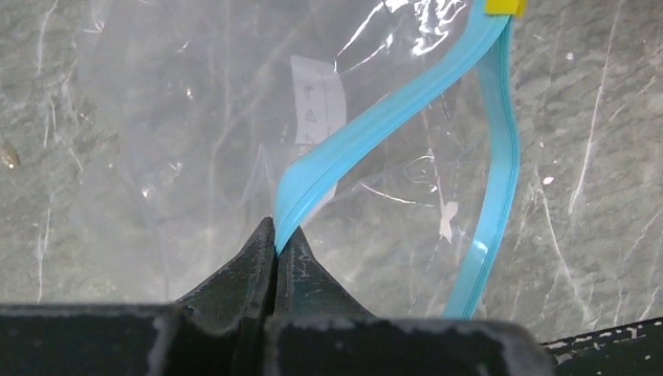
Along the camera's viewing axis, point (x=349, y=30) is 13.1 in out.
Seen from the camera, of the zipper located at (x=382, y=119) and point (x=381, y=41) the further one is point (x=381, y=41).
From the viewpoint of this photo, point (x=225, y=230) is 13.9 in away.
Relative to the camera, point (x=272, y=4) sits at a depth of 12.9 in.
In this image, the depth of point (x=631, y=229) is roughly 14.7 in.
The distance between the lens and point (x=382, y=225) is 14.2 in.
